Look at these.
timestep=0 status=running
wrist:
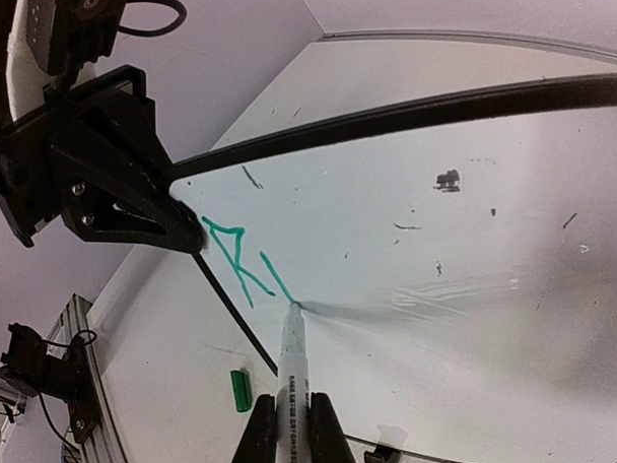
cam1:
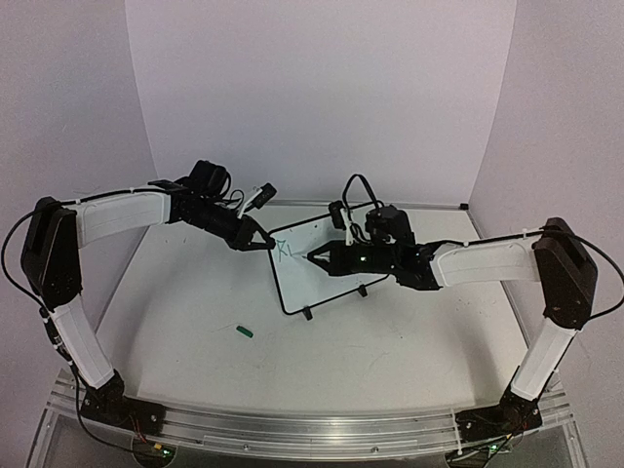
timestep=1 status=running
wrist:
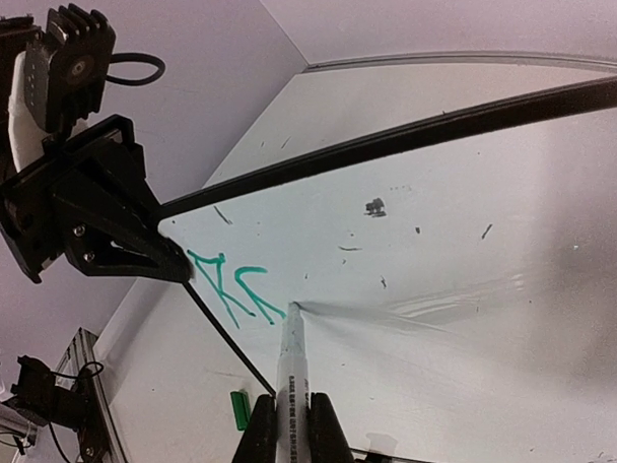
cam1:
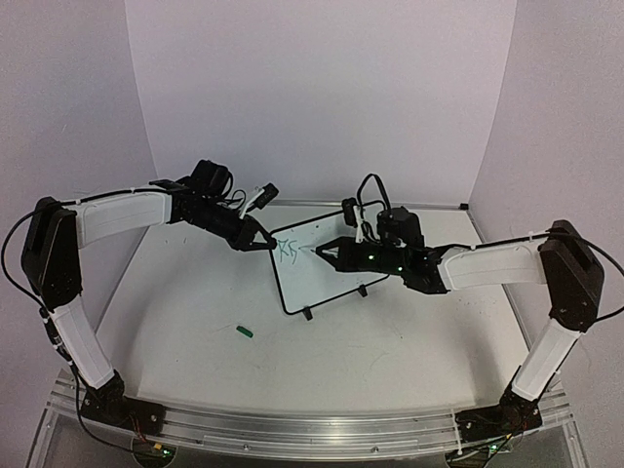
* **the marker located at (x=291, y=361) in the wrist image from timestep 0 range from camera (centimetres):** 11
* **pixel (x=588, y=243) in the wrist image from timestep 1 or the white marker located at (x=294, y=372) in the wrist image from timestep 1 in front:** pixel (x=588, y=243) in the wrist image from timestep 1
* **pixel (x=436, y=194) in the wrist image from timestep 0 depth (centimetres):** 8
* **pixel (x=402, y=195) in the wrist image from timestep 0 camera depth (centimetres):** 9
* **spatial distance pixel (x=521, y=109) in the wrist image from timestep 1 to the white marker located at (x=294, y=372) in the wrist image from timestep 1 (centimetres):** 9
